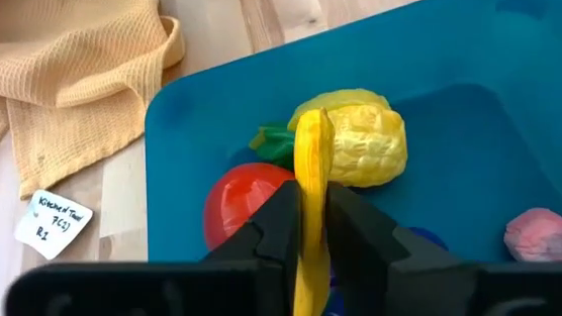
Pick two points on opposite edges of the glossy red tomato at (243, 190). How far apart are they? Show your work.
Actual size ≈ 4.2 cm
Endpoints: (204, 226), (272, 165)
Size in the image = √((272 − 204)² + (226 − 165)²) = 91 px
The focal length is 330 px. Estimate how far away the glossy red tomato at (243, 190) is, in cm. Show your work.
Depth = focal length × actual size / size in the image = 330 × 4.2 / 91 = 15.2 cm
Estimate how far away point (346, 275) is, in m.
0.082
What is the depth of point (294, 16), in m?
0.255
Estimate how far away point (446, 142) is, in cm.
18.3
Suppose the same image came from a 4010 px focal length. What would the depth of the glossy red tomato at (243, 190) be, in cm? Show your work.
Depth = focal length × actual size / size in the image = 4010 × 4.2 / 91 = 185.1 cm
